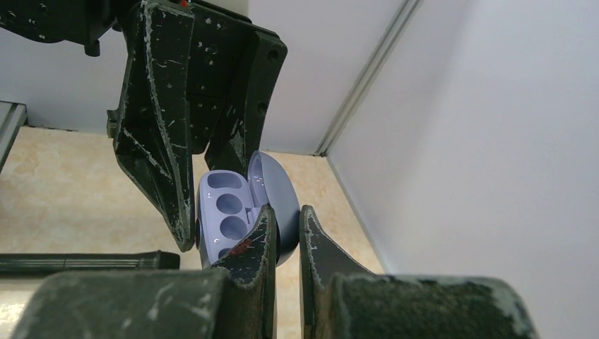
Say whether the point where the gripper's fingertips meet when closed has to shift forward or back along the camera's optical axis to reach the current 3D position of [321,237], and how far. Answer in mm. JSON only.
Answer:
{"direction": "back", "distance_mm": 45}

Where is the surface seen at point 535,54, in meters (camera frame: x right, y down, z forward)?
(0.387, -0.192, 0.496)

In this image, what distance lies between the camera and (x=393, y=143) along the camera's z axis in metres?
0.740

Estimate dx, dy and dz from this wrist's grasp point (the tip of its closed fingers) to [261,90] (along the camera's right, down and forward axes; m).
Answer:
(-0.020, -0.070, 0.038)

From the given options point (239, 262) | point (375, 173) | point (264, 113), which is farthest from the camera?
point (375, 173)

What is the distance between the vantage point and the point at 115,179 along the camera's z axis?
575 millimetres

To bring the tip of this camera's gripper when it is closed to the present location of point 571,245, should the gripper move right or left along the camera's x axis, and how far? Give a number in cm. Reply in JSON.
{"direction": "right", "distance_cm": 39.9}

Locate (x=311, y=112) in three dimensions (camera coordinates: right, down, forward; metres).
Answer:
(0.032, -0.165, 0.858)

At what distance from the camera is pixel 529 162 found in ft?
1.615

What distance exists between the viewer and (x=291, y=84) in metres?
0.772

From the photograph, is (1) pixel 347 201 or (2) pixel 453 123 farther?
(1) pixel 347 201

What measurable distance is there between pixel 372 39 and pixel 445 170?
0.368 metres

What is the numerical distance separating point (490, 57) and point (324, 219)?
47.1 centimetres

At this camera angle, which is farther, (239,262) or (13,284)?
(13,284)

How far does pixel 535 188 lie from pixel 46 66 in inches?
35.07

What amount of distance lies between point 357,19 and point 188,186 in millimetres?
674

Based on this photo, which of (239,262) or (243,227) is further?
(243,227)

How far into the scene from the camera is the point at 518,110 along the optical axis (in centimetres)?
51.2

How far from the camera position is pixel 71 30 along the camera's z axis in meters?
0.205

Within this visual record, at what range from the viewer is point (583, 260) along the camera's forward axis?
427 millimetres

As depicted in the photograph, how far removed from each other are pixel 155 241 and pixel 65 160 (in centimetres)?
23.7

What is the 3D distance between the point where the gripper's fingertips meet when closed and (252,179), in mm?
27

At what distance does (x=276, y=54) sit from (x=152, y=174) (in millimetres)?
104

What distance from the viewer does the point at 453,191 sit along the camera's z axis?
1.963 feet

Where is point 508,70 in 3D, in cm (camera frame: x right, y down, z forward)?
(36.6, -17.8, 53.0)

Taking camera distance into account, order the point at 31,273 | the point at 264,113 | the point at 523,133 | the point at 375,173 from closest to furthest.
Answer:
the point at 264,113 < the point at 31,273 < the point at 523,133 < the point at 375,173

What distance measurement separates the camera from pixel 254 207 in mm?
152
